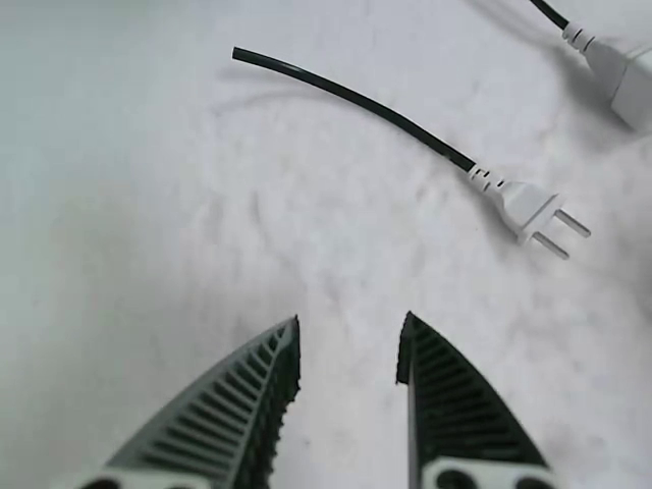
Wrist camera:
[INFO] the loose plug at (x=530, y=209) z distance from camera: 18 cm
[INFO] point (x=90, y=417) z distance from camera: 19 cm
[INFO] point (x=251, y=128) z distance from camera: 23 cm
